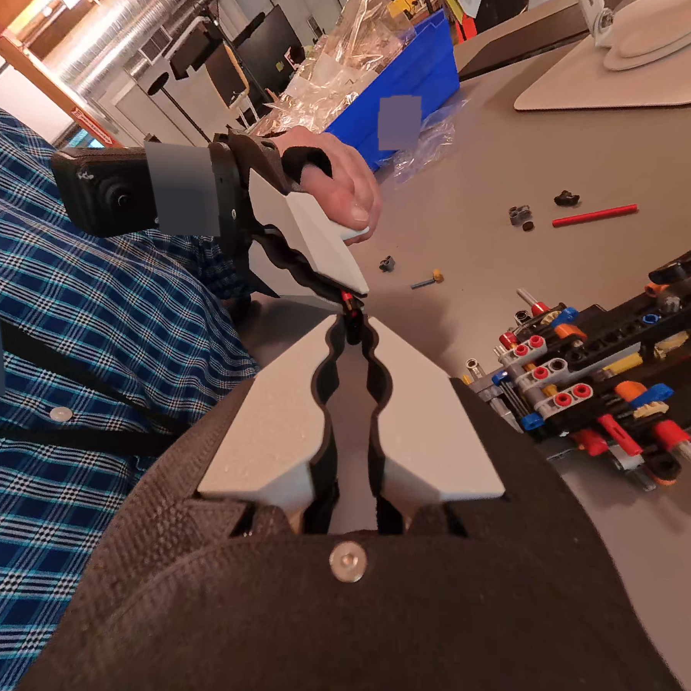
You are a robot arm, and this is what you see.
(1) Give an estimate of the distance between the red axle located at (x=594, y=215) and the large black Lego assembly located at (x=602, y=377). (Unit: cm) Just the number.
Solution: 14
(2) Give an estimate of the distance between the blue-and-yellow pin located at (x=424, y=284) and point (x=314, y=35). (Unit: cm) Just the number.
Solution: 677
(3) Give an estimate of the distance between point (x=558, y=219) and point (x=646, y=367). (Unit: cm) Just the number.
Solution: 14
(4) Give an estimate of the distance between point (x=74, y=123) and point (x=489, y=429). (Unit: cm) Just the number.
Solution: 630
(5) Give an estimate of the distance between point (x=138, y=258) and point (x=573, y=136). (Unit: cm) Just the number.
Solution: 42
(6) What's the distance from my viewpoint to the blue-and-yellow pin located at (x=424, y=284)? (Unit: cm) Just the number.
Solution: 29
